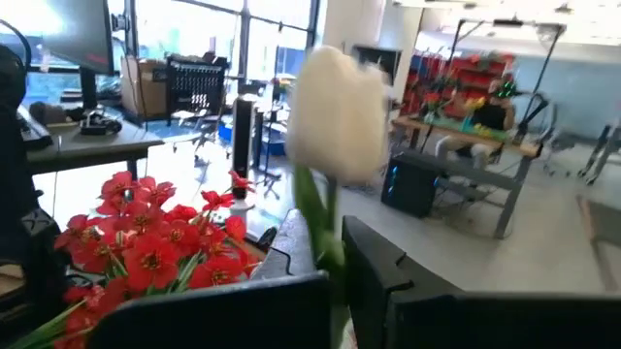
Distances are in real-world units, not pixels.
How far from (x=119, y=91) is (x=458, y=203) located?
3.29 metres

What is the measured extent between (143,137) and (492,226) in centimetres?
306.2

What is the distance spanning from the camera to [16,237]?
0.45 metres

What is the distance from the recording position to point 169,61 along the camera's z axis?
6.951ft

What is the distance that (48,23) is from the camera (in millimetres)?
1075

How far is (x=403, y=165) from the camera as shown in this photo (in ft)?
10.03

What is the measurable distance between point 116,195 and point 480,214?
3477mm

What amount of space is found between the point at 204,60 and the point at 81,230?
89.61 inches

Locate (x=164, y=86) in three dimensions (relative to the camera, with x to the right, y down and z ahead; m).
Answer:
(-1.077, -0.631, 2.232)

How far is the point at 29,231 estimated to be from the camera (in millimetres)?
459

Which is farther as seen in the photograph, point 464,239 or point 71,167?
point 464,239

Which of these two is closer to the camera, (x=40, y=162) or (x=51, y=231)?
(x=51, y=231)

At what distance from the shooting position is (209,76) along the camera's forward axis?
234.8 cm

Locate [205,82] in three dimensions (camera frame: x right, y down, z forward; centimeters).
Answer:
(-82.9, -69.4, 235.8)

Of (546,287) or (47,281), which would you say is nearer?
(47,281)

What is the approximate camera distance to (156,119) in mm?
2307

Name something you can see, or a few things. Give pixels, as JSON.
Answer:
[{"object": "white flower", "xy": [334, 115]}]

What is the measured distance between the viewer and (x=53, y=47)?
1085 millimetres
